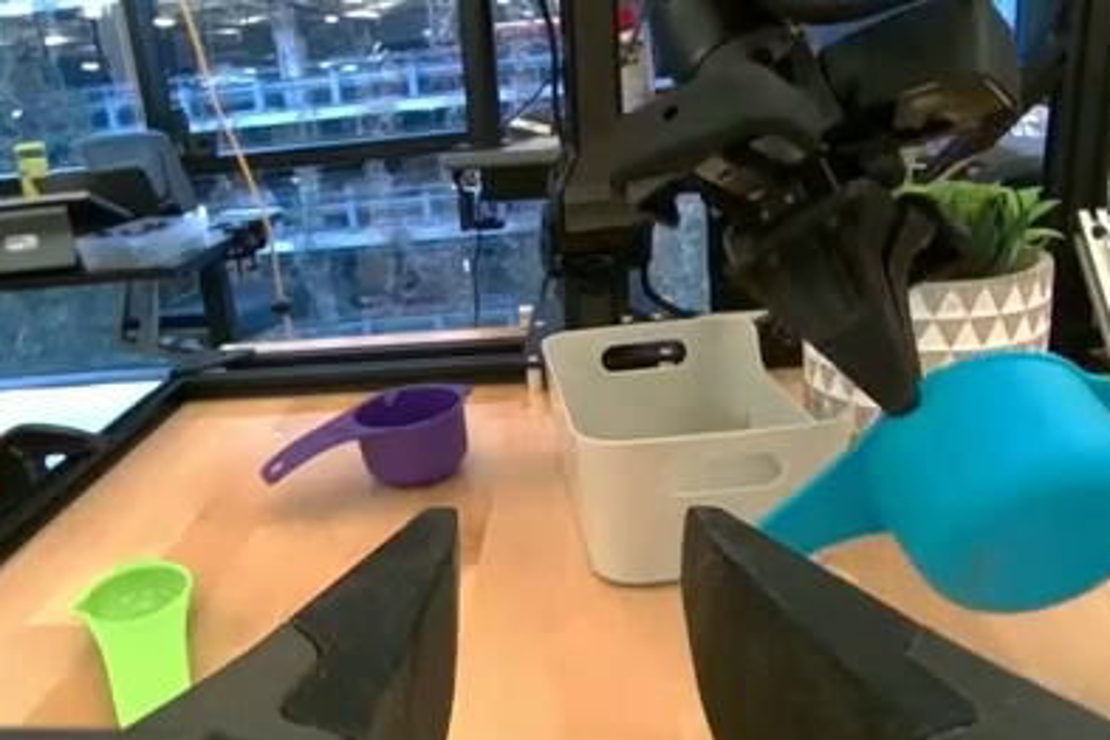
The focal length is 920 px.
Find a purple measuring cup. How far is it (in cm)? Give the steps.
Location: (408, 425)
Edges: (303, 436), (464, 436)
Apparent size = 464 - 303 = 161 px
Actual size: about 10.3 cm
Distance = focal length * actual size / apparent size = 920 * 10.3 / 161 = 58.9 cm
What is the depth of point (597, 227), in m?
0.70
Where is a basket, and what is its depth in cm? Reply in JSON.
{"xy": [696, 396], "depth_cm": 62.0}
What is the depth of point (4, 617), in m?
0.48
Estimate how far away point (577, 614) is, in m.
0.44
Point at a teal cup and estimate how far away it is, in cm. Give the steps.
Location: (1004, 481)
Edges: (904, 416), (1065, 601)
Apparent size = sqrt((1065 - 904)^2 + (601 - 416)^2) = 245 px
Actual size: about 8.0 cm
Distance = focal length * actual size / apparent size = 920 * 8.0 / 245 = 30.0 cm
